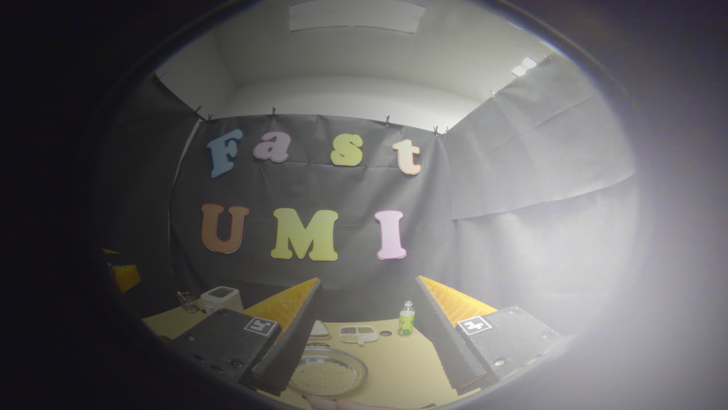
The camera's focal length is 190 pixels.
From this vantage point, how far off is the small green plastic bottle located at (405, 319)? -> 56.8 centimeters.
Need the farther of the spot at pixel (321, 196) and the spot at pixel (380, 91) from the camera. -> The spot at pixel (380, 91).
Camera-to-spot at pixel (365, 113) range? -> 137.3 centimeters.
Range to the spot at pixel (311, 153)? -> 99.9 centimeters.
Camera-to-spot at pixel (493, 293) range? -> 63.4 centimeters.
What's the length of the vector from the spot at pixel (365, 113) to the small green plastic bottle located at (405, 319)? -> 163.0 centimeters.
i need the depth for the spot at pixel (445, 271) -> 97.0 centimeters.
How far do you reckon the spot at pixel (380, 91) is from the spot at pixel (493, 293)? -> 200.5 centimeters.
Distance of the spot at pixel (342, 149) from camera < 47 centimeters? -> No.
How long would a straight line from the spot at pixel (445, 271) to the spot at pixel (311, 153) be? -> 113.7 centimeters.
